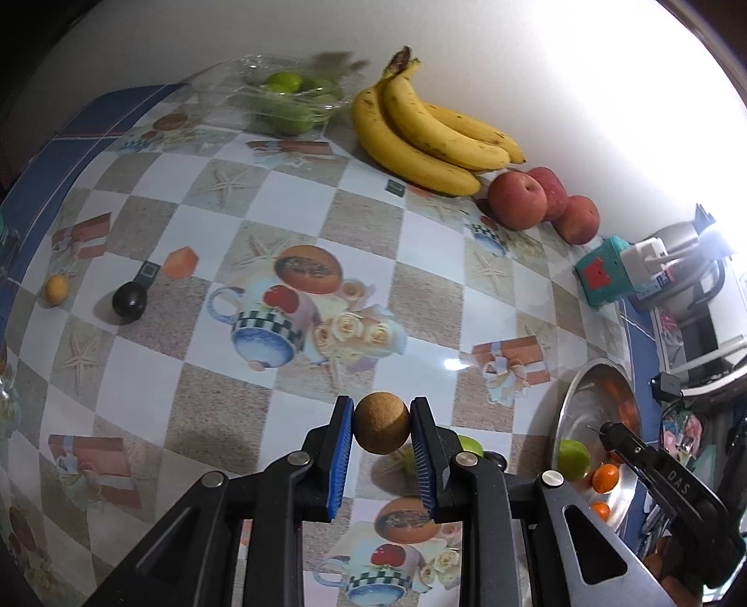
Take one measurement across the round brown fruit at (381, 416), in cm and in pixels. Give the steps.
Actual size ≈ 2.7 cm
Edges: (381, 391), (381, 455)
Size in the image = 455 - 391 = 64 px
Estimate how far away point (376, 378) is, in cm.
20.0
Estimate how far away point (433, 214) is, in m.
0.27
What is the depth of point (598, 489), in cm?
21.5
